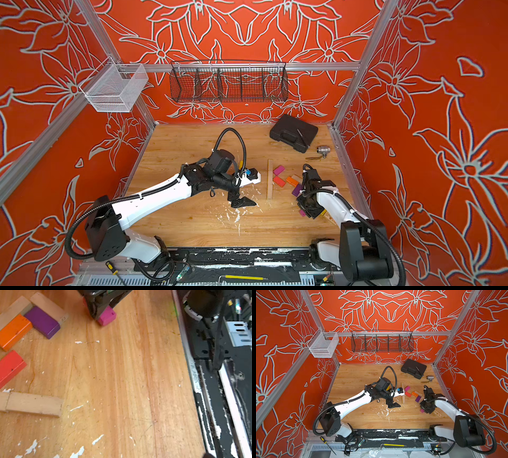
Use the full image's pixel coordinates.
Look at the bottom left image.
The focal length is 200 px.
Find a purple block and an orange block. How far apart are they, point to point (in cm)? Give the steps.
Purple block: pixel (42, 321), depth ≈ 34.7 cm
Orange block: pixel (12, 331), depth ≈ 33.5 cm
Difference in the image plane ≈ 5.1 cm
Depth difference = 34.7 − 33.5 = 1.2 cm
Total distance = √(difference in the image plane² + depth difference²) = √(5.1² + 1.2²) = 5.2 cm
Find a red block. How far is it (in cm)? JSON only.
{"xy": [3, 369], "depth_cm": 30.4}
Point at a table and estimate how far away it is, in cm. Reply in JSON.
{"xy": [120, 394], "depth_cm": 30.6}
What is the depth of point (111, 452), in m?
0.270
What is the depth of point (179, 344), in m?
0.349
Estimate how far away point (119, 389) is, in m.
0.310
